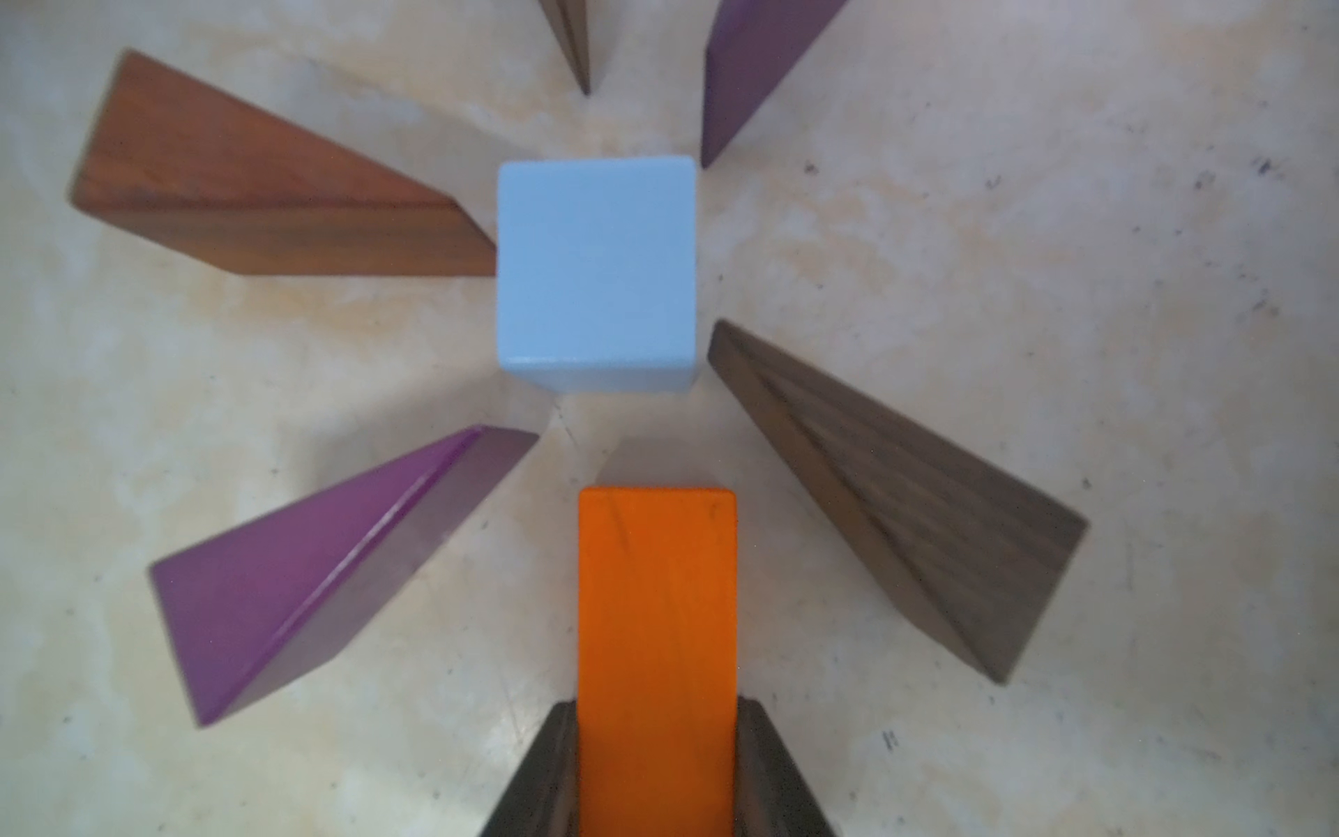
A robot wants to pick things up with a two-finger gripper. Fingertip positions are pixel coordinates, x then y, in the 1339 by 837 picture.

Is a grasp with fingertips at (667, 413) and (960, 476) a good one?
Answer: No

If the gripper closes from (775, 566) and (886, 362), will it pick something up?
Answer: Yes

